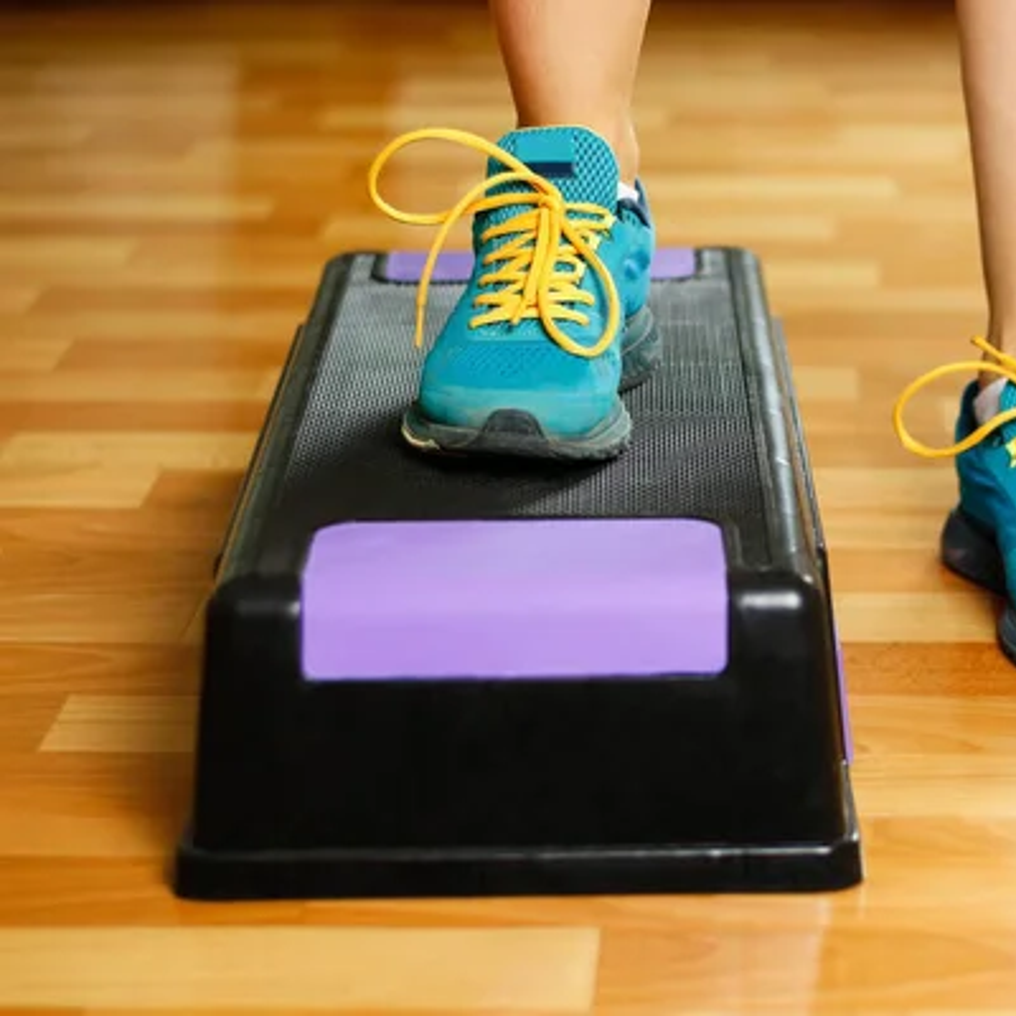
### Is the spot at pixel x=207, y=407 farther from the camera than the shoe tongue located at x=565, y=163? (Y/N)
Y

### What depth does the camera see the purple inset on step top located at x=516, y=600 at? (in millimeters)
Around 1386 millimeters

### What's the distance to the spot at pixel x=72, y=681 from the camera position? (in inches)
Around 62.4 inches

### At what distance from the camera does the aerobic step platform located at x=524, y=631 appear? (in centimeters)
Around 138.4 centimeters

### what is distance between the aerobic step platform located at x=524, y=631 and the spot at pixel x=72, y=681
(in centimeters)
Around 30.5 centimeters

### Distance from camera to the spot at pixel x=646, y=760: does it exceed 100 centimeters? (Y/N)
Y

